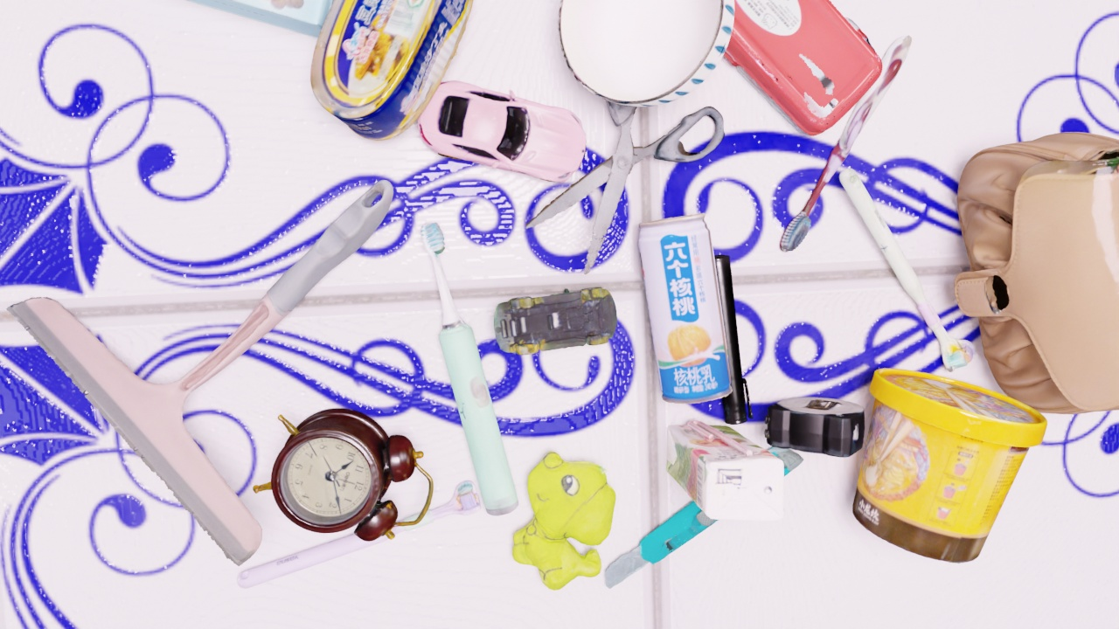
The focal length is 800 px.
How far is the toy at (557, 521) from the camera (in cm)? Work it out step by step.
Edge pixels: (583, 461), (550, 589)
True size ≈ 10.1 cm
Apparent size = √((583 − 550)² + (589 − 461)²) = 132 px
Depth = focal length × true size / apparent size = 800 × 10.1 / 132 = 61.2 cm
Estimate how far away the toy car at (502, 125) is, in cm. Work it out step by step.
Edge pixels: (422, 111), (584, 154)
True size ≈ 11.9 cm
Apparent size = √((584 − 422)² + (154 − 111)²) = 168 px
Depth = focal length × true size / apparent size = 800 × 11.9 / 168 = 56.7 cm
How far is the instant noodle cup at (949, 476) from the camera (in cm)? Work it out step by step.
Edge pixels: (870, 383), (1044, 434)
True size ≈ 13.6 cm
Apparent size = √((1044 − 870)² + (434 − 383)²) = 181 px
Depth = focal length × true size / apparent size = 800 × 13.6 / 181 = 60.1 cm
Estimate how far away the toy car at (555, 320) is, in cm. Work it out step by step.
Edge pixels: (494, 331), (617, 313)
True size ≈ 9.1 cm
Apparent size = √((617 − 494)² + (331 − 313)²) = 124 px
Depth = focal length × true size / apparent size = 800 × 9.1 / 124 = 58.7 cm
